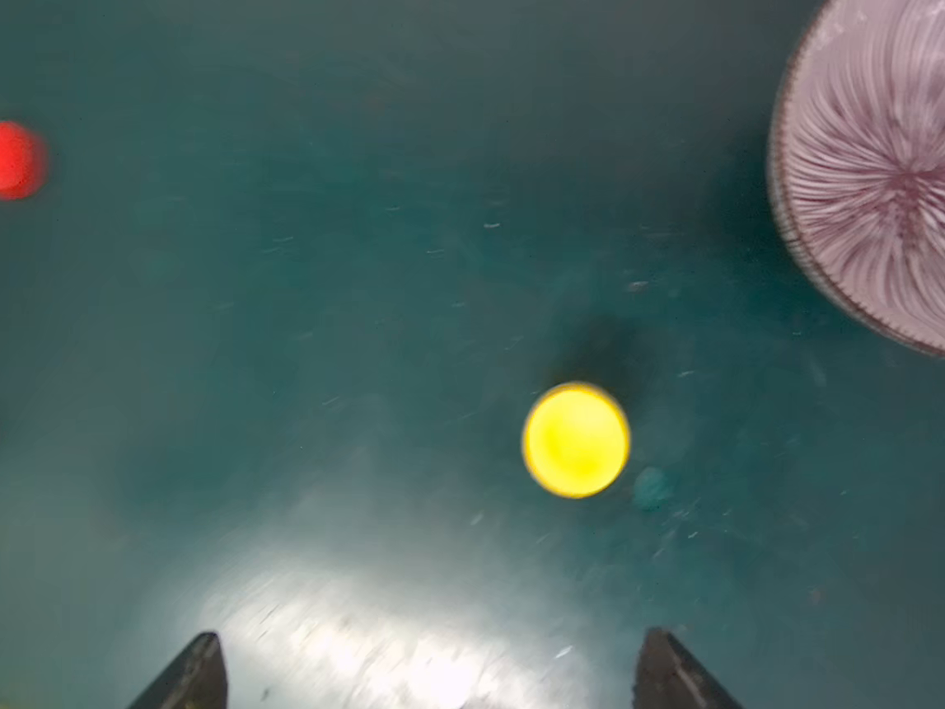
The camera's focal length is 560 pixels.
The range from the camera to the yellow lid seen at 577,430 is 18.3 centimeters.
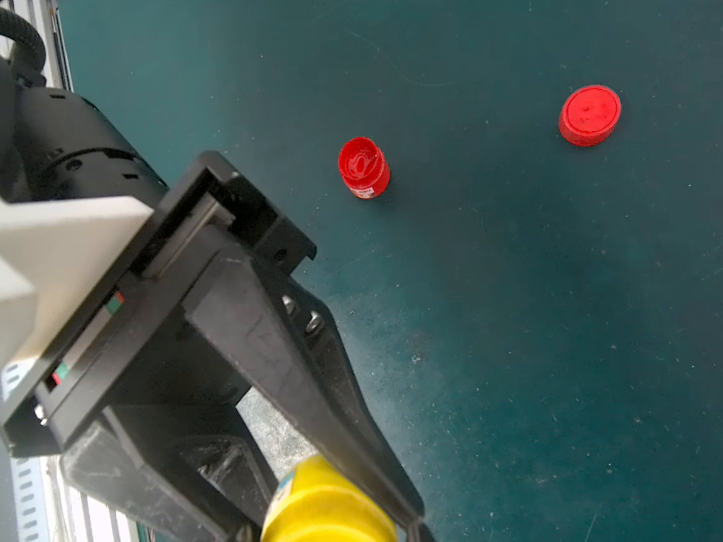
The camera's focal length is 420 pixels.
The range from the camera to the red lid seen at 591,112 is 27.3 centimeters.
